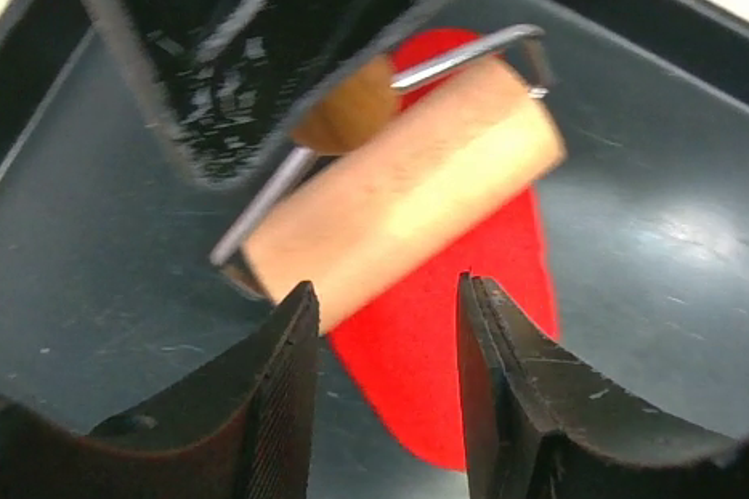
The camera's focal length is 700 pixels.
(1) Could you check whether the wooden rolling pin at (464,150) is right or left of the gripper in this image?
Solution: right
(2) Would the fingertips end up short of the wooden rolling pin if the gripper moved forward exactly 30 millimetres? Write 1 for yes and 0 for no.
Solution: 1
